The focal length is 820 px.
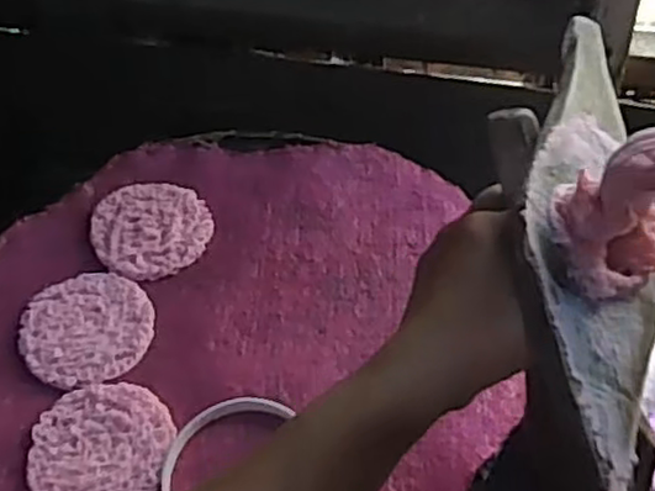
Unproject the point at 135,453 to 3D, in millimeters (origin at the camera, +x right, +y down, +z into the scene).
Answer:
(-108, 117, 473)

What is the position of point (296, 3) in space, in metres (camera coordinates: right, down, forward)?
(-0.033, -0.267, 0.905)

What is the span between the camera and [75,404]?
497 millimetres

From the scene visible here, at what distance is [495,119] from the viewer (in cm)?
35.2

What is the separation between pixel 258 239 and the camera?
56.9 cm

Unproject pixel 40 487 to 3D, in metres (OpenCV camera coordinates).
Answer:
(-0.155, 0.132, 0.461)

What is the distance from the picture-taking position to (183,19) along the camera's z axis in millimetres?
907

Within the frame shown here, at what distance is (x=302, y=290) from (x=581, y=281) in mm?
269

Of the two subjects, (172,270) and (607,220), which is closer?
(607,220)

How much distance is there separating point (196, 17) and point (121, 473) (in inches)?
22.84

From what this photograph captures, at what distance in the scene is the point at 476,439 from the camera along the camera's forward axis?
45.3 centimetres

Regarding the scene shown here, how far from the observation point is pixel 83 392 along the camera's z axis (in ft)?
1.639

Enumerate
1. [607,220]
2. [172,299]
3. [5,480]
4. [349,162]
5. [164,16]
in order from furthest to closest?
[164,16]
[349,162]
[172,299]
[5,480]
[607,220]

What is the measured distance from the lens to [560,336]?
0.916 feet

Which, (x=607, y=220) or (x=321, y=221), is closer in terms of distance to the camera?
(x=607, y=220)

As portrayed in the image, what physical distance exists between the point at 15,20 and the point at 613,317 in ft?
2.426

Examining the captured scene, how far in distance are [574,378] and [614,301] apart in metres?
0.042

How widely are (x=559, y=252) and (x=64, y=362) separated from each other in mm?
333

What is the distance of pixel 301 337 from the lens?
1.708 feet

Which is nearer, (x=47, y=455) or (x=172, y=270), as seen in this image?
(x=47, y=455)

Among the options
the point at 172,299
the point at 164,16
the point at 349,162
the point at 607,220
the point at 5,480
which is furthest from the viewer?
the point at 164,16

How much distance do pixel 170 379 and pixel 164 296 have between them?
6.2cm

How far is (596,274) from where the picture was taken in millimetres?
294
